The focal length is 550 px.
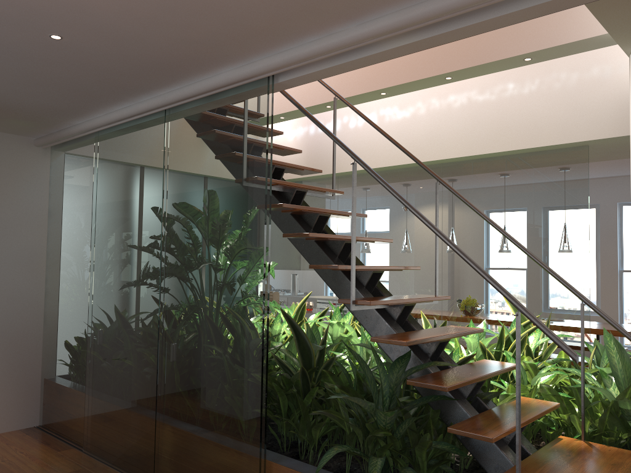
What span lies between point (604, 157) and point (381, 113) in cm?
194

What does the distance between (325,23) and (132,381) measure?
247 cm

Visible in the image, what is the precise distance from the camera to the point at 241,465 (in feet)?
8.94

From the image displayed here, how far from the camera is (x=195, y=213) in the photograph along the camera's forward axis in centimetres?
309

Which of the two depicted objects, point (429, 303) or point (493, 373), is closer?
point (493, 373)

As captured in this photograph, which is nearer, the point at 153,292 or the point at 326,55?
the point at 326,55

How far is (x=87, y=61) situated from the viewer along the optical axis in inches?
107

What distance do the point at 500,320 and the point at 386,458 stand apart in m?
2.33

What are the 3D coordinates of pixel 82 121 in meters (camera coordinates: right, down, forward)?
(-1.67, -0.82, 3.92)

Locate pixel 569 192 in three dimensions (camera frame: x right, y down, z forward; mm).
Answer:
(1905, -331, 4106)

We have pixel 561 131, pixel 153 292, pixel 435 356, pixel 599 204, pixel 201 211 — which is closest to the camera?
pixel 435 356

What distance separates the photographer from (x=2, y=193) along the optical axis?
14.1 ft

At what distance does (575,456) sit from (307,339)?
148cm

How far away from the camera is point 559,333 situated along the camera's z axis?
13.5 ft

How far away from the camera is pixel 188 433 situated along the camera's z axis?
3.03m

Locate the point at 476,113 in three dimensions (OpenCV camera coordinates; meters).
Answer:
(1.32, -1.01, 4.48)

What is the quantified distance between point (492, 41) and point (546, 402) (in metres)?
2.29

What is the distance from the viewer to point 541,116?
4.13 meters

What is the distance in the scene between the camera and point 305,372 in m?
2.96

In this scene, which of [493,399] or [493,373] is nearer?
[493,373]

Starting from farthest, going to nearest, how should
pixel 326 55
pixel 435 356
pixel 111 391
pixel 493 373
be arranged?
1. pixel 111 391
2. pixel 435 356
3. pixel 493 373
4. pixel 326 55

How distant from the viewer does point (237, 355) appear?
279 centimetres

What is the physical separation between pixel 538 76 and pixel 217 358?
10.4ft
